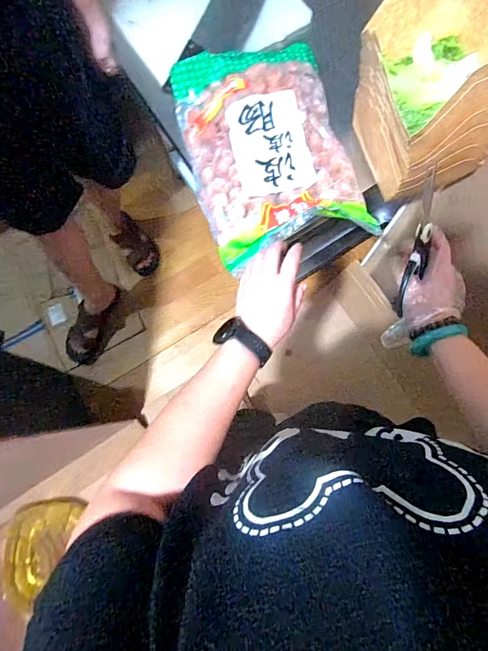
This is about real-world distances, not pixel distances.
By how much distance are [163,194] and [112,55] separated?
0.637m

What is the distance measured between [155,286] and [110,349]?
0.914 feet

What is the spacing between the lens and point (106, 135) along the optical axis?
1.045 m

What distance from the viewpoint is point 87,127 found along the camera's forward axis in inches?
39.62

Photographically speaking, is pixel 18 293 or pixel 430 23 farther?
pixel 18 293

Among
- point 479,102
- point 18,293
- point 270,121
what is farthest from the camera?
point 18,293

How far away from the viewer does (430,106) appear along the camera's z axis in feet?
1.571

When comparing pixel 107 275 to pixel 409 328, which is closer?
pixel 409 328

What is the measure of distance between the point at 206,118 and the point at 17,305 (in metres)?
1.122

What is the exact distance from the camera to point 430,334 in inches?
17.81

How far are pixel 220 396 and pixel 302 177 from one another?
35.3 cm

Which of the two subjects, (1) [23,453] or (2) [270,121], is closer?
(2) [270,121]

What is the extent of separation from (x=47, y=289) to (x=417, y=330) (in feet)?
4.425

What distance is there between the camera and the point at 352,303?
1.275 m

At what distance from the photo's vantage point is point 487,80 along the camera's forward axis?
37.9 centimetres

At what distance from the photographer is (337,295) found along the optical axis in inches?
50.58

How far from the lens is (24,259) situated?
136.5cm

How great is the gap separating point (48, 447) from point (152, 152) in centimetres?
103.3

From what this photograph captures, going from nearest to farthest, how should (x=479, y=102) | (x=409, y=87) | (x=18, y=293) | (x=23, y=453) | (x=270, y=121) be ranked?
(x=479, y=102) < (x=409, y=87) < (x=270, y=121) < (x=23, y=453) < (x=18, y=293)

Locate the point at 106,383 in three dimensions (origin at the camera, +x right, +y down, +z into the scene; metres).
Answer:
(-0.496, 0.202, 1.459)

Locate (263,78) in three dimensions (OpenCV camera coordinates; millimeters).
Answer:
(32, -397, 583)

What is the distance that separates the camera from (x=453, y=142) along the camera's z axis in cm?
46.1

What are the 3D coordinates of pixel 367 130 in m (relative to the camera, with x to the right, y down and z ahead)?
(0.194, -0.305, 0.564)
